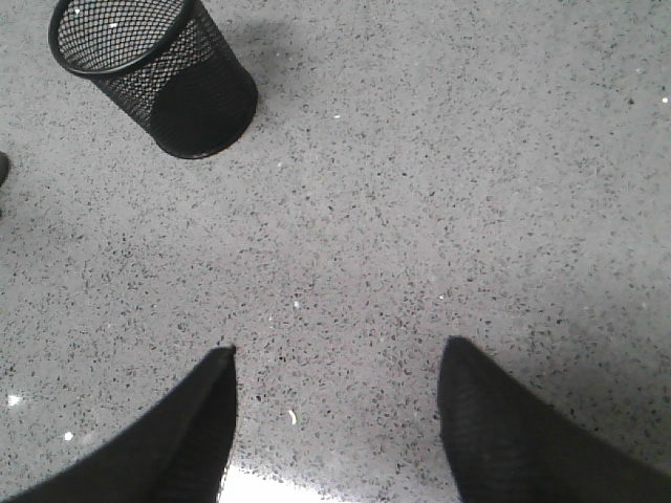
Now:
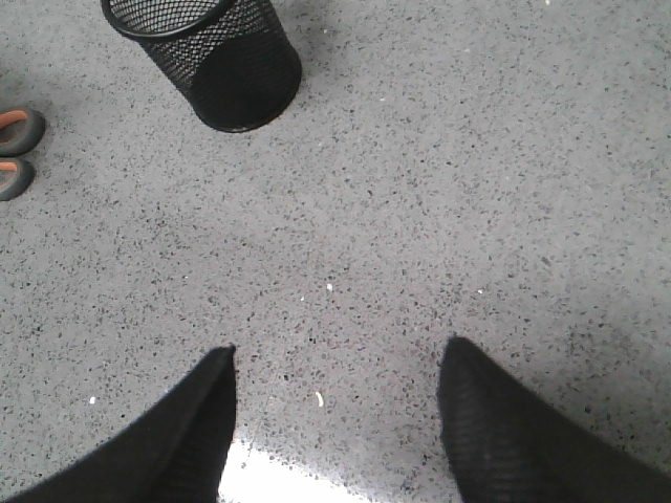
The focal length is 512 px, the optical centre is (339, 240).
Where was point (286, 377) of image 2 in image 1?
[259, 398]
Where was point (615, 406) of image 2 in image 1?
[578, 399]
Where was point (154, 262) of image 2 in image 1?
[122, 293]
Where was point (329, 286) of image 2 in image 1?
[296, 304]
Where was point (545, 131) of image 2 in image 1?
[494, 137]
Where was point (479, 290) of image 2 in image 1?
[441, 296]
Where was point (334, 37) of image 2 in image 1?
[287, 59]
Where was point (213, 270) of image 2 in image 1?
[181, 297]
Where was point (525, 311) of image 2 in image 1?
[486, 313]
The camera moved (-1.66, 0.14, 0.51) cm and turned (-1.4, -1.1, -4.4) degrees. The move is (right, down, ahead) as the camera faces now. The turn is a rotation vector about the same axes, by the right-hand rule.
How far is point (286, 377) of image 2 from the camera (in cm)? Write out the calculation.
Match in image 1: (259, 398)
Lens distortion: small
Corrected for the turn = (259, 398) rotated by (1.4, 1.1, 4.4) degrees = (258, 378)
Disparity in x = 258 - 286 = -28 px
Pixels from centre = 258 - 339 = -81 px
Depth = (focal length · move right - pixels from centre · move ahead) / disparity = (512 · (-1.66) - (-81) · 0.51) / (-28) = (-849.92 - (-41.31)) / (-28) = -808.61 / (-28) = 28.9 cm
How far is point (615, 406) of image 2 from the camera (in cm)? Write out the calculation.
Match in image 1: (578, 399)
Lens distortion: small
Corrected for the turn = (578, 399) rotated by (1.4, 1.1, 4.4) degrees = (576, 405)
Disparity in x = 576 - 615 = -39 px
Pixels from centre = 576 - 339 = 237 px
Depth = (focal length · move right - pixels from centre · move ahead) / disparity = (512 · (-1.66) - 237 · 0.51) / (-39) = (-849.92 - 120.87) / (-39) = -970.79 / (-39) = 24.9 cm
